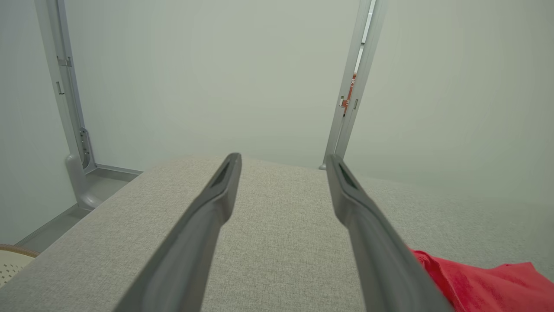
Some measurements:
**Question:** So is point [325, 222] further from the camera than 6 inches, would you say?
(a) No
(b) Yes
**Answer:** (b)

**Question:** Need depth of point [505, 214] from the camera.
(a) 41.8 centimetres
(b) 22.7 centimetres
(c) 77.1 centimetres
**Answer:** (a)

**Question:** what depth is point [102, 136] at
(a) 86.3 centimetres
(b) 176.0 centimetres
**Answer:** (a)

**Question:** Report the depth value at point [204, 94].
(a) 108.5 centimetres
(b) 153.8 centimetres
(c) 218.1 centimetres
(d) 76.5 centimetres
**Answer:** (d)

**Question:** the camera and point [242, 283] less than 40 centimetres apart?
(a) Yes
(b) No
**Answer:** (a)

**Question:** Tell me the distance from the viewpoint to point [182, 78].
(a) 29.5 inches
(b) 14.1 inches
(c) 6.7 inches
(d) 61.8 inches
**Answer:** (a)

